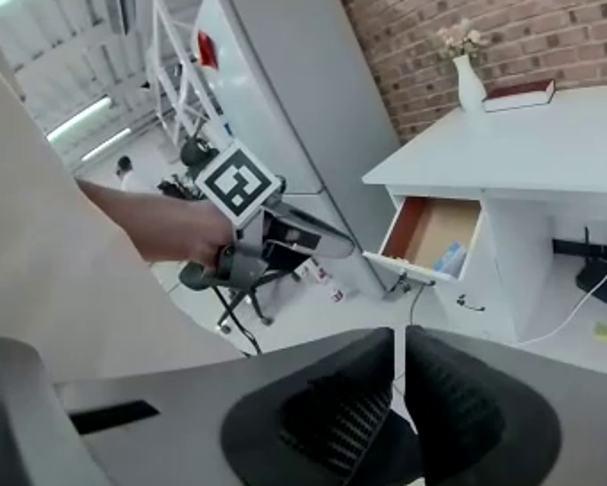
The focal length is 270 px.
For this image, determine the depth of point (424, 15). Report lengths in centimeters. Measured from the camera, point (424, 15) is 80.3 cm away.
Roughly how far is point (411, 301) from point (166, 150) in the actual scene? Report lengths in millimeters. The distance separating point (411, 301) and point (166, 150) is roughly 5694 mm.
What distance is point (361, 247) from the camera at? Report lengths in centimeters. Along the camera's viewing axis, point (361, 247) is 137.6 cm out.
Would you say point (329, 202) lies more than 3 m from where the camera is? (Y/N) N
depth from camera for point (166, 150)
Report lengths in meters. The estimated depth of point (166, 150) from the camera is 5.376 m.
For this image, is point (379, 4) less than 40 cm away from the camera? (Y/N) N
